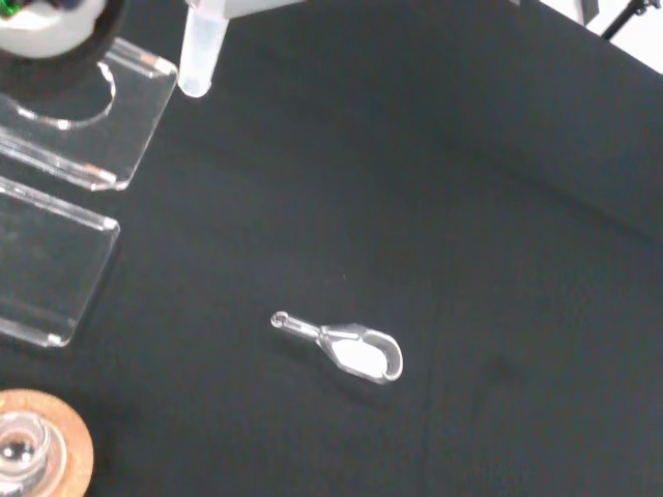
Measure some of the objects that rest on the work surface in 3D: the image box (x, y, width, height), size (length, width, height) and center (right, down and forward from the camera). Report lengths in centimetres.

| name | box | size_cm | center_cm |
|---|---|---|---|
| clear glass scoop | [271, 312, 132, 72] | [10.6, 3.0, 1.9] | [0.8, 7.3, 47.0] |

